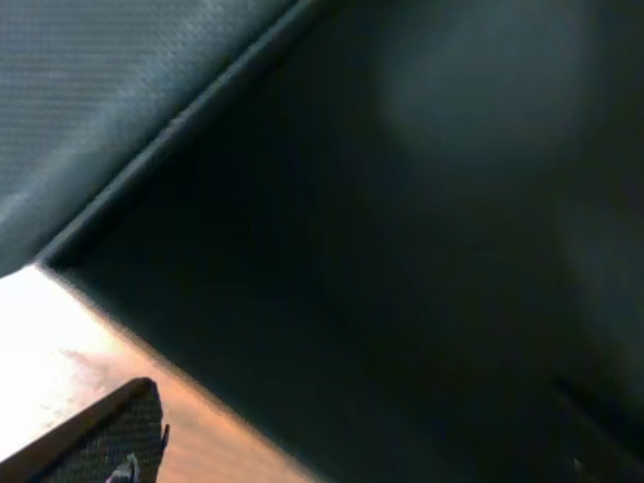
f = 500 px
**Find the depth of the surface at <520, 155>. (in cm)**
Its depth is about 15.0 cm.

**Find the distance between the surface at <0, 287> and the camera. (in cm)**
Close to 14.3 cm.

**Report the depth value at the surface at <554, 25>. (in cm)**
It's about 13.9 cm away.

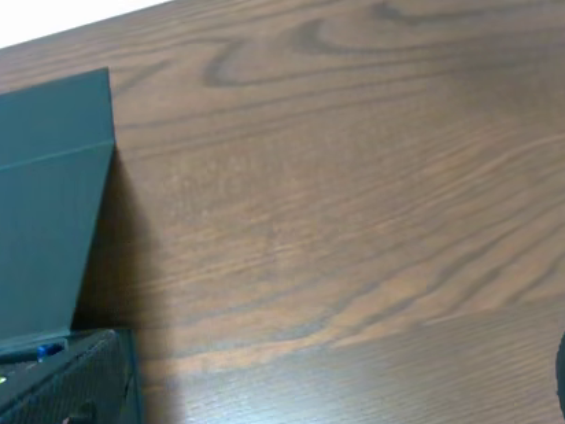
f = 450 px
**Find the depth of the surface at <253, 52>. (in cm)**
Its depth is about 41.8 cm.

**Find the distance between the surface at <226, 50> and the camera. (in cm)**
Close to 42.4 cm.

**Report the depth value at the surface at <273, 301>. (in cm)**
It's about 37.2 cm away.

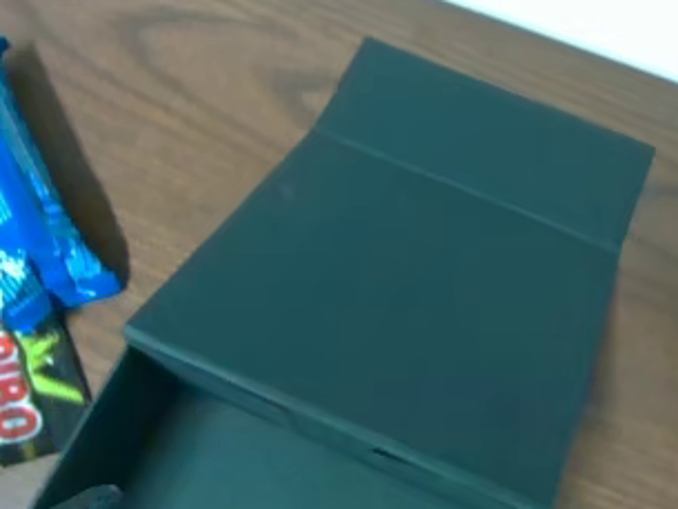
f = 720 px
**Find the depth of the surface at <114, 305>. (in cm)**
Its depth is about 43.0 cm.

**Find the distance between the surface at <401, 283> and the camera. (in cm)**
Close to 37.5 cm.

**Report the depth value at the surface at <470, 107>. (in cm)**
It's about 45.6 cm away.

